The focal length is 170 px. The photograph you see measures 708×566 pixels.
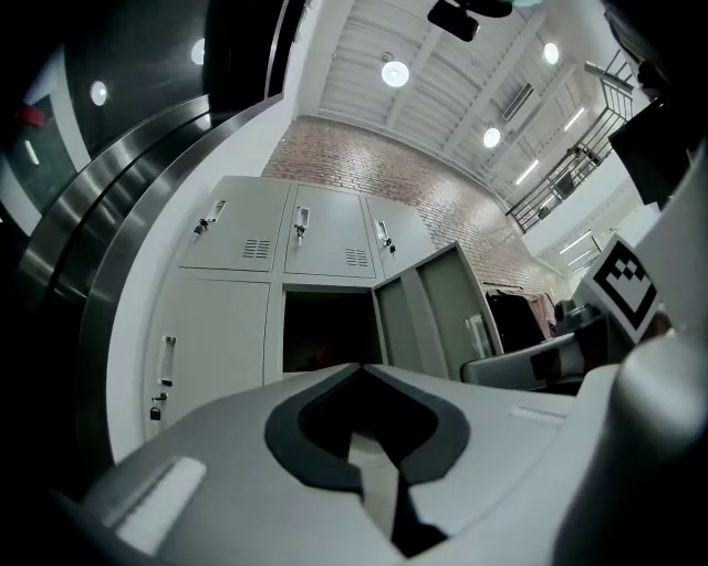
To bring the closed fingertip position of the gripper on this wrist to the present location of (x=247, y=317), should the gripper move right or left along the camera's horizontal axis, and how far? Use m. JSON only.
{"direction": "left", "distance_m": 0.249}

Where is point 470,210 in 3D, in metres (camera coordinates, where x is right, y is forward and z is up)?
(1.925, 2.383, 1.190)

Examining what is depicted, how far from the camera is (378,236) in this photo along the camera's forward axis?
59.1 centimetres

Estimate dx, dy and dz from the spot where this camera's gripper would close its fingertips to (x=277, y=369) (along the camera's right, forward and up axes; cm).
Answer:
(-17.0, 18.8, -12.9)

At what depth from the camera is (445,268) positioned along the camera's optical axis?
0.34 metres

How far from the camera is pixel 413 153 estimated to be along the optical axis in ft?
9.59

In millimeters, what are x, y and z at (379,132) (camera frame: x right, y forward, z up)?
(483, 2784, 3111)

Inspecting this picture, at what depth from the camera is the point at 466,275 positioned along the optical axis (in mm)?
296

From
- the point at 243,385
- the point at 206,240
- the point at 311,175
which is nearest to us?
the point at 243,385

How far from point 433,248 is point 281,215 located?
0.61m

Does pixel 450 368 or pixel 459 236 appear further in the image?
pixel 459 236

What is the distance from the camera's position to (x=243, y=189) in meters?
0.49

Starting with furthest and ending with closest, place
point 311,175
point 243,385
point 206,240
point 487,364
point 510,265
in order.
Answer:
point 510,265 → point 311,175 → point 206,240 → point 243,385 → point 487,364

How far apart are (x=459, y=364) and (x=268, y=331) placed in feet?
1.29

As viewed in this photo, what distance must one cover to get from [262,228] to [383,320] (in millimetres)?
438

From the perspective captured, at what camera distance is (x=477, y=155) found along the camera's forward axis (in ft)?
10.08

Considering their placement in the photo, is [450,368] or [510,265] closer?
[450,368]

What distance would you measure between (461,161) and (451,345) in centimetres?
501.2

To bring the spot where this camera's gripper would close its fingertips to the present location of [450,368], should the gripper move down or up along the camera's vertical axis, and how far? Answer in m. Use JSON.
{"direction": "down", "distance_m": 0.119}

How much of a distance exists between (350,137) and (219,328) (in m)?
3.15

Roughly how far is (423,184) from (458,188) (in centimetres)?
128.5

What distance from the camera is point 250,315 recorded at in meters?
0.33

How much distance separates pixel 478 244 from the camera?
6.057 ft

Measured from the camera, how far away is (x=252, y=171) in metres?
0.93

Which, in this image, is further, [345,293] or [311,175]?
[311,175]

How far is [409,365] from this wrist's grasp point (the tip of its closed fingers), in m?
0.29

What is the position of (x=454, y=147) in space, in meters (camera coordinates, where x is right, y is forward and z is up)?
(2.311, 3.001, 3.175)
